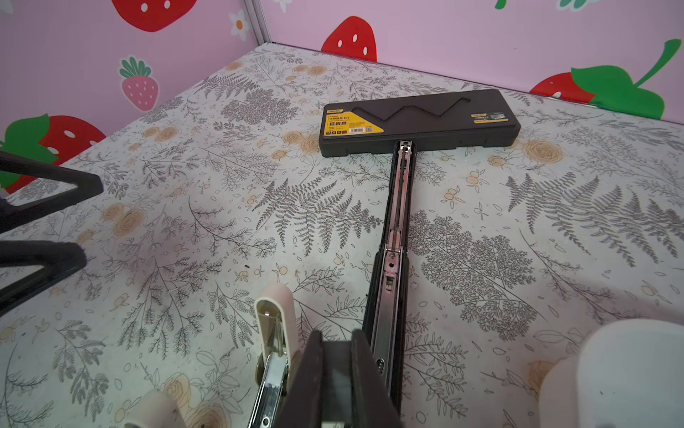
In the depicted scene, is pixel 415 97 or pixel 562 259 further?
pixel 415 97

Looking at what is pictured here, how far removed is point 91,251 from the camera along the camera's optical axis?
29.2 cm

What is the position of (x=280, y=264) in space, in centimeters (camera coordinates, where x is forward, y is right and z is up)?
(24.8, -5.9, -5.4)

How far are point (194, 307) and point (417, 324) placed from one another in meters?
0.21

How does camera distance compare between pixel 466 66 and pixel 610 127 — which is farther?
pixel 466 66

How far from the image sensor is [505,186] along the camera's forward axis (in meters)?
0.27

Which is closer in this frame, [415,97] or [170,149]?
[415,97]

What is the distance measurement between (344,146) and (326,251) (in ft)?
0.46

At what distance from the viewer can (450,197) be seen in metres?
0.27

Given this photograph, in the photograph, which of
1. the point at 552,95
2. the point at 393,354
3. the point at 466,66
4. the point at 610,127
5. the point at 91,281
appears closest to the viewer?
the point at 393,354

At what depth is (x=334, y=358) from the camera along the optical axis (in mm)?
83

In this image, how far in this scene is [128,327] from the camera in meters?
0.23

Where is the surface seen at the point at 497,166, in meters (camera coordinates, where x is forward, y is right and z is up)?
(0.286, 0.191, 0.047)

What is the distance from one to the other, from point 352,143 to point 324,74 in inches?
9.57

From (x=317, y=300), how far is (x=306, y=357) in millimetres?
148

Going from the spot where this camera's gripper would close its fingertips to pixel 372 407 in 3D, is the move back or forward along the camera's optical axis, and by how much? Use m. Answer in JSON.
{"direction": "back", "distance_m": 0.035}

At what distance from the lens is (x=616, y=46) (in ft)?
1.00

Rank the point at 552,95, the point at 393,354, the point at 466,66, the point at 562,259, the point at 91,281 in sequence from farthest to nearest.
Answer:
1. the point at 466,66
2. the point at 552,95
3. the point at 91,281
4. the point at 562,259
5. the point at 393,354

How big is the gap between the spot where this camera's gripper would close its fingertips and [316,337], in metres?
0.01

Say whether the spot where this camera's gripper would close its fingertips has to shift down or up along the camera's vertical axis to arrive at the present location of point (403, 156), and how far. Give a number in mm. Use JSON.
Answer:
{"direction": "up", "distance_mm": 105}

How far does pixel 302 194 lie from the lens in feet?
0.99

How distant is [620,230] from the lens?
0.732 ft

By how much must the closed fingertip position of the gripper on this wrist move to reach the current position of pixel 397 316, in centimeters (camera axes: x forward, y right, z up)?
(9.4, 4.8, -2.9)

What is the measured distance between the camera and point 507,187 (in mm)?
267

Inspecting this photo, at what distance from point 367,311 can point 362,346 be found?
0.427ft

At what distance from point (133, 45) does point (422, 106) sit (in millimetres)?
569

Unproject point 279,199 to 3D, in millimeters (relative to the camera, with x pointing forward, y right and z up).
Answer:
(301, -73, 9)
